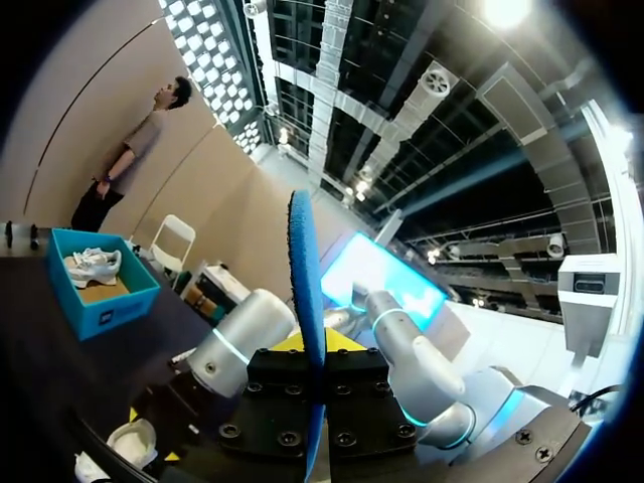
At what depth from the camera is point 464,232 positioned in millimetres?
5619

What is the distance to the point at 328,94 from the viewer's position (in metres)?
3.741

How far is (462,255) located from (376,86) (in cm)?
611.9

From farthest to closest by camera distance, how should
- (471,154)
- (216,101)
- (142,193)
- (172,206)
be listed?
1. (216,101)
2. (471,154)
3. (172,206)
4. (142,193)

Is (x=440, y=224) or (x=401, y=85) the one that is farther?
(x=440, y=224)

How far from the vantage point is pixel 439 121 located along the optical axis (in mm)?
3243

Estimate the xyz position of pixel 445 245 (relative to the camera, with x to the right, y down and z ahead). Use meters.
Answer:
(4.585, -0.054, 6.847)

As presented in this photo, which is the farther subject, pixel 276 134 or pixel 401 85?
pixel 276 134

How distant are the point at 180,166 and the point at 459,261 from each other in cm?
831.5

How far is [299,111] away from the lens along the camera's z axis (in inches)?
210.80

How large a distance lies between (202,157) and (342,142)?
188.60 inches

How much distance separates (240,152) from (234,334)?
258.9 cm

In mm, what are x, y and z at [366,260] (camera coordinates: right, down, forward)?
(411, 120, 1840)

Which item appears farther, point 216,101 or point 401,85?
point 216,101

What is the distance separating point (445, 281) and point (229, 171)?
8.460m

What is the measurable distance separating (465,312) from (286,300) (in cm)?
276.1

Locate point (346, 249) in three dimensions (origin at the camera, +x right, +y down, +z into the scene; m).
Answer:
(0.239, 0.023, 1.907)

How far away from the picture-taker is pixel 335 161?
22.865ft

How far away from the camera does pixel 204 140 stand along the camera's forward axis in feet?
6.297

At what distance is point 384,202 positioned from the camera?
7343mm

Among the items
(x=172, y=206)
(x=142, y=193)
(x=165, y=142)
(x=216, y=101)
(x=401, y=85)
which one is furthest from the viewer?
(x=216, y=101)

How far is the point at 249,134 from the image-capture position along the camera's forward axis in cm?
657.4

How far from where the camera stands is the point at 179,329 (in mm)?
676
